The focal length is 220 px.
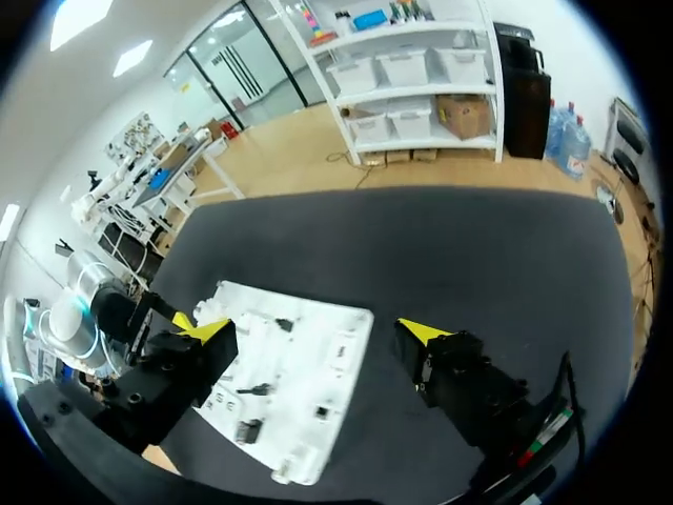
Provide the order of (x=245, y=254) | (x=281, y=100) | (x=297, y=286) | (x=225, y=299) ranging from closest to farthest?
(x=297, y=286) < (x=225, y=299) < (x=245, y=254) < (x=281, y=100)

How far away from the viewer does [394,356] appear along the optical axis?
22.1cm

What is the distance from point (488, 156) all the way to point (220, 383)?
177.3 cm

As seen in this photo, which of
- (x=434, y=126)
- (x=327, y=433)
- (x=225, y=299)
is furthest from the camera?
(x=434, y=126)

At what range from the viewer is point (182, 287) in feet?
1.522

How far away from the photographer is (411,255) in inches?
11.13

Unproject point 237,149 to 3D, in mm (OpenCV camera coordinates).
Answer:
(-1301, -1435, 2904)

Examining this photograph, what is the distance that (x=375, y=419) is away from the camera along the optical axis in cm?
18.5

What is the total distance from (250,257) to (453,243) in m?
0.351

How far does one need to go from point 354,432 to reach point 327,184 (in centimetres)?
155.9

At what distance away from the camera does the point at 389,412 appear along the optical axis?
184 mm

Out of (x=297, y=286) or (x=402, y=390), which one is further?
(x=297, y=286)

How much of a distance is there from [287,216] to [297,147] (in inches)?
76.77

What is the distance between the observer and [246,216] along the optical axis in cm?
50.3

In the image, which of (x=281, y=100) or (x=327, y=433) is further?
(x=281, y=100)

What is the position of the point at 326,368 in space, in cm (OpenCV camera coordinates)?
(0.2, 14.6, 23.8)

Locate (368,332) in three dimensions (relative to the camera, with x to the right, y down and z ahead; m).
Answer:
(0.052, 0.103, 0.248)

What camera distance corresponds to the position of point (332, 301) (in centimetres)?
29.5

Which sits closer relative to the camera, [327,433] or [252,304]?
[327,433]

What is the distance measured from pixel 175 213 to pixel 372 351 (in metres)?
3.091

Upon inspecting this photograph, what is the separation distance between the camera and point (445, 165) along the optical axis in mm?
1255

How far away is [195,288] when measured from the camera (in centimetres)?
43.7

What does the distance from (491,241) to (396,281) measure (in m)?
0.145
